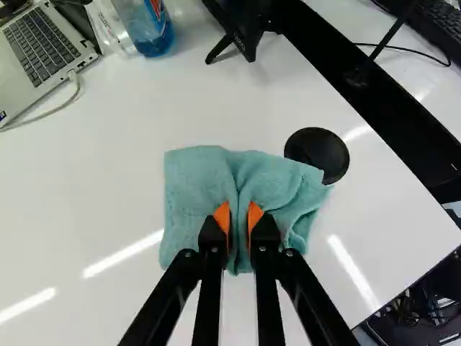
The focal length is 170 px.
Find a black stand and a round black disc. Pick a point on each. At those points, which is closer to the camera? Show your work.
Black stand: at (242, 25), depth ≈ 21.7 cm
Round black disc: at (318, 153), depth ≈ 24.0 cm
Compare the depths: 21.7 < 24.0
Answer: black stand
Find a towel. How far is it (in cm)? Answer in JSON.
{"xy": [192, 189], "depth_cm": 20.4}
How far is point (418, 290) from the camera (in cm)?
63.8
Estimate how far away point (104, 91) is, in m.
0.294
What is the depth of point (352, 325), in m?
0.177
